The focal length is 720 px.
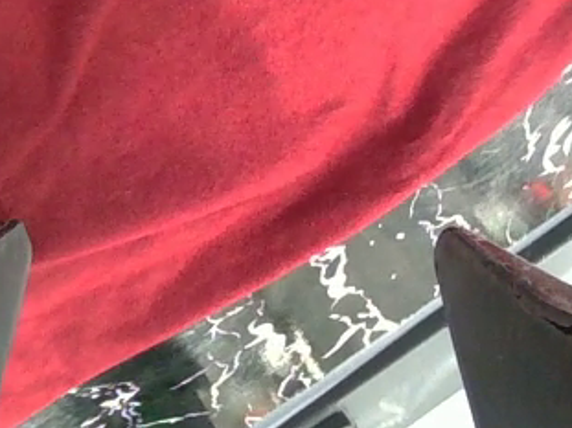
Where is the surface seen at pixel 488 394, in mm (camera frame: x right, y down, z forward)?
(34, 30, 125)

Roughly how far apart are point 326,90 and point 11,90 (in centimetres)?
8.3

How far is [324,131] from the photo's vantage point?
0.19m

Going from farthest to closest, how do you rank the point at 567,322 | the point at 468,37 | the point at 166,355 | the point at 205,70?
the point at 166,355 → the point at 468,37 → the point at 205,70 → the point at 567,322

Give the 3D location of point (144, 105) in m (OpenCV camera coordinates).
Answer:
(-0.031, -0.024, 0.154)

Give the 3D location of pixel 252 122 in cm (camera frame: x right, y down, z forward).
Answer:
(-0.8, -2.3, 17.5)

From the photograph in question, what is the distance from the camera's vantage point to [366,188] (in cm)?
21.3

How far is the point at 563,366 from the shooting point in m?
0.10

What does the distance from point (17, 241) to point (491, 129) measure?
0.14 m

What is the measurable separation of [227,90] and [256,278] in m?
0.07

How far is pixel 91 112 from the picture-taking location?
14.7cm

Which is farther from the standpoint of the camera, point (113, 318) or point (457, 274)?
point (113, 318)

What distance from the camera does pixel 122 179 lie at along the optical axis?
6.37 inches

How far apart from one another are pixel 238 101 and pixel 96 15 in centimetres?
4.6

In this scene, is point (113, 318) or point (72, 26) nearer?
point (72, 26)

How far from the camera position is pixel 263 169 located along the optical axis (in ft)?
0.60

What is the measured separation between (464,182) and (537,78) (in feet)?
0.24

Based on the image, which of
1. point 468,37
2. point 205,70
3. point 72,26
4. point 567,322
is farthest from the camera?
point 468,37

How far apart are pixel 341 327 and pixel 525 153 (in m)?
0.11

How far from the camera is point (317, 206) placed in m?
0.21

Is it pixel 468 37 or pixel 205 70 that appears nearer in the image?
pixel 205 70

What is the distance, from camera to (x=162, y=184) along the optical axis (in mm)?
168

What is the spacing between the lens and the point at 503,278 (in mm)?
118
